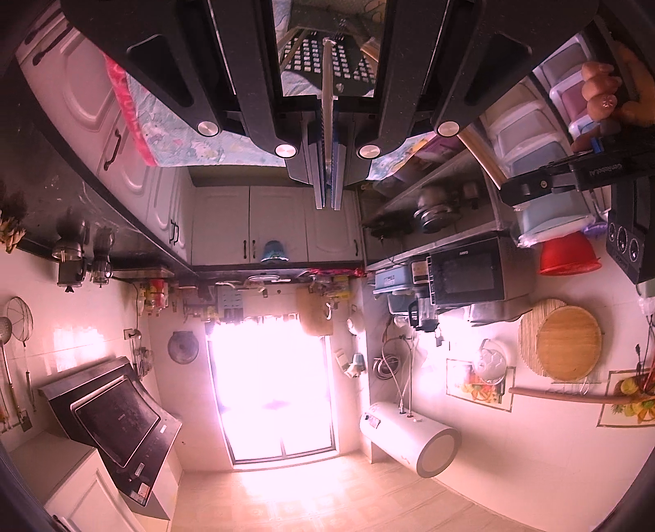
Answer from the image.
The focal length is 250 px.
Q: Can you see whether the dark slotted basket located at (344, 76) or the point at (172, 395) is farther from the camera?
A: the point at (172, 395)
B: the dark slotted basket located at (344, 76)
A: A
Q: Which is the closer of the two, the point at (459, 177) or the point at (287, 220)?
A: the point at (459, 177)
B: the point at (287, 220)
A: A
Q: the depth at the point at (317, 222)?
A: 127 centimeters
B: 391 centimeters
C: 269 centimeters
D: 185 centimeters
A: D
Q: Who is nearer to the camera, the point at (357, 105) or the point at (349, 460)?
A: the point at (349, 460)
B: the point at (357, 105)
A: B
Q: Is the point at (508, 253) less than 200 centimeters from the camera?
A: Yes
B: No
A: A
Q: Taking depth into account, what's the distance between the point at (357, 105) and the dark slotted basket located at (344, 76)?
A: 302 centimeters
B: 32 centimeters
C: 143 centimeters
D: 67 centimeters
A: B
